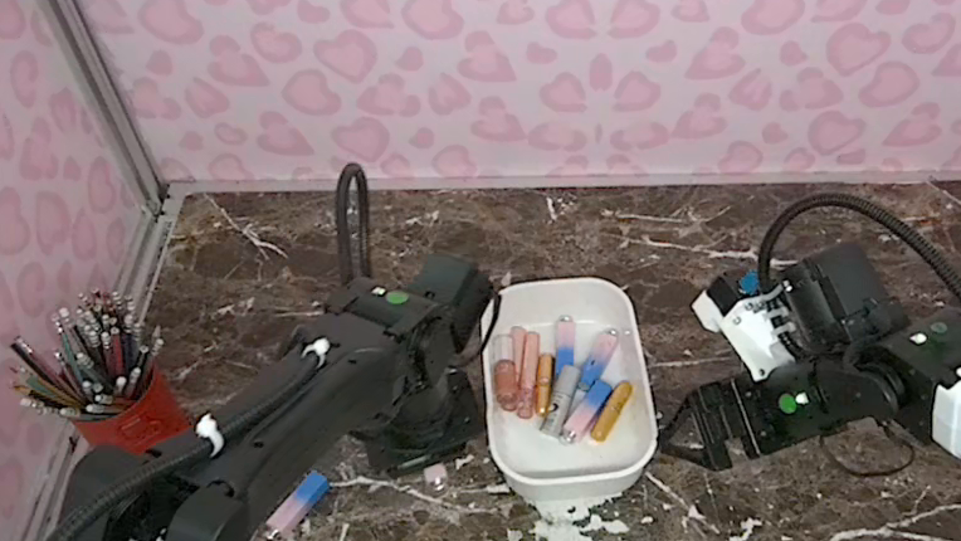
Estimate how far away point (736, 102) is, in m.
1.189
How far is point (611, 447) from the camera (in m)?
0.989
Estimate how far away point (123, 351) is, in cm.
89.3
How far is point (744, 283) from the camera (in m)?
0.773
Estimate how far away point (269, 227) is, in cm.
120.2
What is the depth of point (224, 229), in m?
1.197
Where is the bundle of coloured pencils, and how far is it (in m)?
(102, 355), 0.886 m
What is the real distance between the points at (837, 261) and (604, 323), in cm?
43.4
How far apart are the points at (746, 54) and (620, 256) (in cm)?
28.7
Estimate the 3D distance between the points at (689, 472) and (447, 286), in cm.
38.4
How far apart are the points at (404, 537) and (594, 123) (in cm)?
56.9
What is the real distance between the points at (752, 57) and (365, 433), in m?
0.654
